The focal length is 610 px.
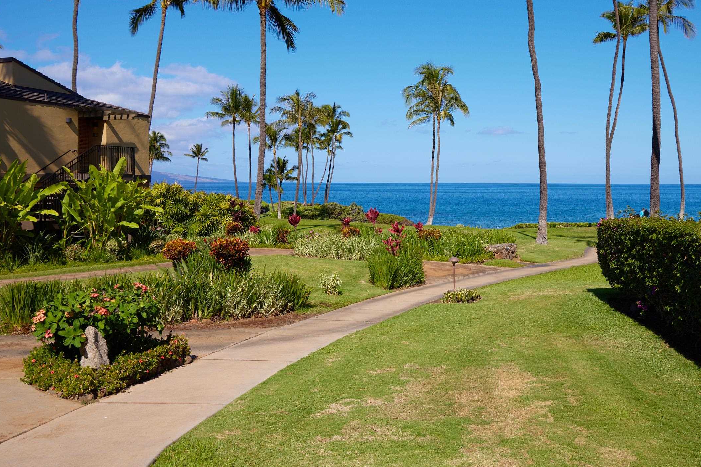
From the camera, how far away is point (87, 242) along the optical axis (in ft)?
64.8

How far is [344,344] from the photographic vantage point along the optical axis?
984 cm

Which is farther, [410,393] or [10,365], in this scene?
[10,365]

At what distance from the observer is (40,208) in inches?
843

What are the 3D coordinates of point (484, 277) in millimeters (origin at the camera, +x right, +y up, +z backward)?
(4202, -1364, -18799)

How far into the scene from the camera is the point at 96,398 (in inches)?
293

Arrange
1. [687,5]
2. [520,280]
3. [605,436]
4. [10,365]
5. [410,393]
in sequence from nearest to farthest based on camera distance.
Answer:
[605,436] < [410,393] < [10,365] < [520,280] < [687,5]

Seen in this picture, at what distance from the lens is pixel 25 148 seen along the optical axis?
82.0 ft

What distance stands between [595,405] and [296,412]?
326 cm

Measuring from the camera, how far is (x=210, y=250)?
47.4 ft

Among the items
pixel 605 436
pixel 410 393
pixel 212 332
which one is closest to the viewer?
pixel 605 436

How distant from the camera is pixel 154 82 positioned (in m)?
42.2

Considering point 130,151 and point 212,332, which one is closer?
point 212,332

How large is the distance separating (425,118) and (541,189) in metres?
23.6

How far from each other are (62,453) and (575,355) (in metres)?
6.55

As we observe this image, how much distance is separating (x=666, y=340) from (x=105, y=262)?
601 inches

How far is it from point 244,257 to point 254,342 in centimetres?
444

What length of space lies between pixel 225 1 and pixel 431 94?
22465 mm

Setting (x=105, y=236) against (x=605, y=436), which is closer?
(x=605, y=436)

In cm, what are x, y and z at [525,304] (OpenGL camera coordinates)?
(372, -151, -1274)

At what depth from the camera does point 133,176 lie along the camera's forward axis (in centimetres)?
2767

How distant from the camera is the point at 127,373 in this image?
7.74m

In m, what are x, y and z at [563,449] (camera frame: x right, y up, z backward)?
(1.93, -1.96, -5.45)
